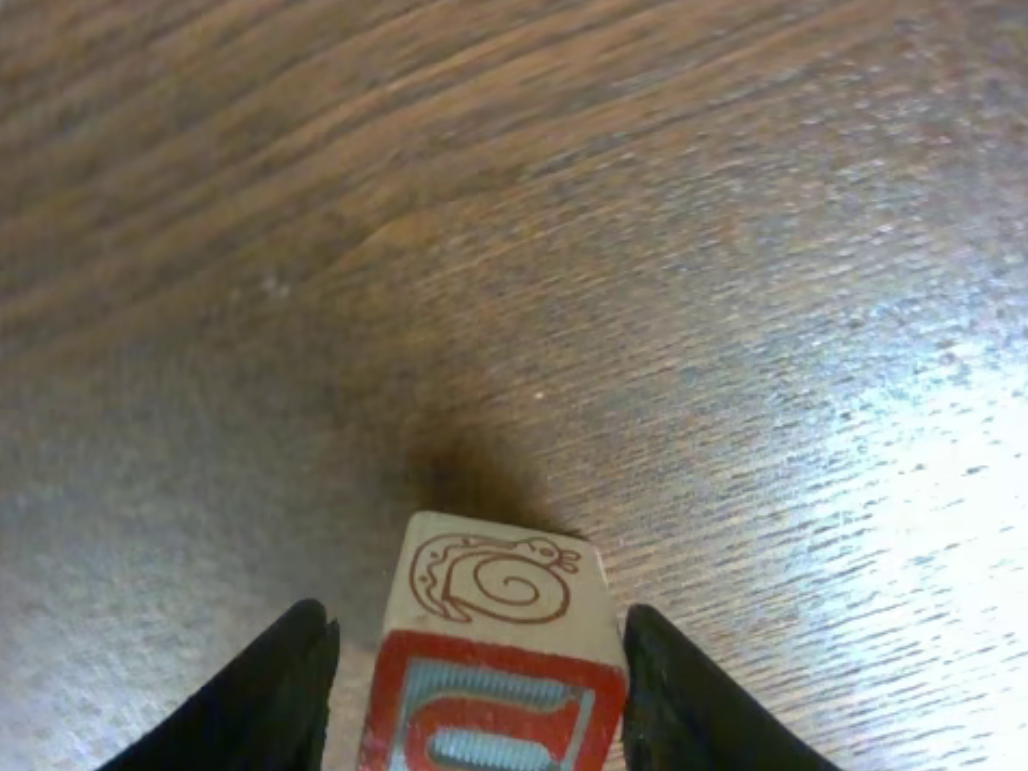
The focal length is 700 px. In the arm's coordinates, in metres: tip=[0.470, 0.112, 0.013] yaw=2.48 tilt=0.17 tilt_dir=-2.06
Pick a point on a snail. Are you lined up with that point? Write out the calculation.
Snail: at (485, 577)
Spot straight below the gripper: (470, 638)
Offset right in the image ≈ 0.002 m
Offset up in the image ≈ 0.007 m
Image right, in the arm's axes = (cos(yaw), sin(yaw)) = (cos(2.48), sin(2.48)) = (-0.789, 0.614)
Image up, in the arm's axes = (-sin(yaw), cos(yaw)) = (-0.614, -0.789)
Move = offset right × image right + offset up × image up = 0.002 × (-0.789, 0.614) + 0.007 × (-0.614, -0.789) = (-0.006, -0.004) m
New position = tip + move = (0.470, 0.112) + (-0.006, -0.004) = (0.464, 0.108) m
Length of the move = √((-0.006)² + (-0.004)²) = 0.007 m
Lined up (within 0.02 m)? 0.007 < 0.02, so yes
